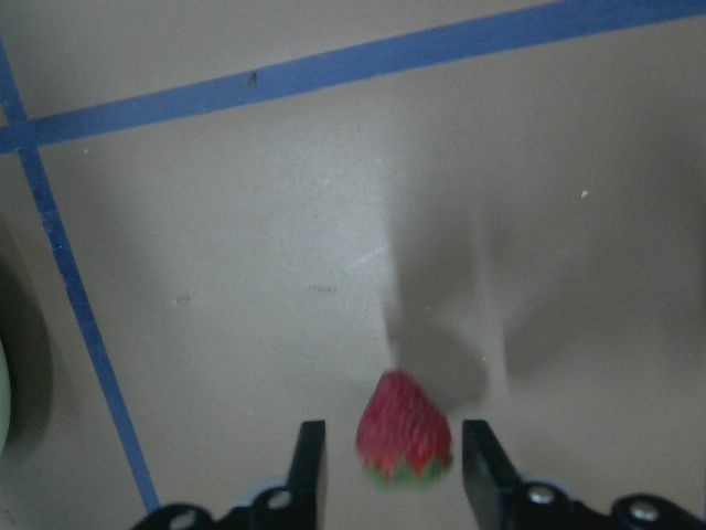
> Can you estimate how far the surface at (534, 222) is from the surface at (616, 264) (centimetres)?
roughly 2.7 cm
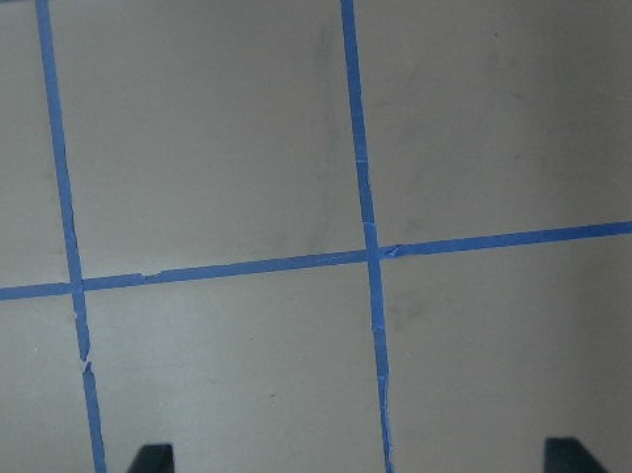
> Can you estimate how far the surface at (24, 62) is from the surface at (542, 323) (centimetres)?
roughly 46.8 cm
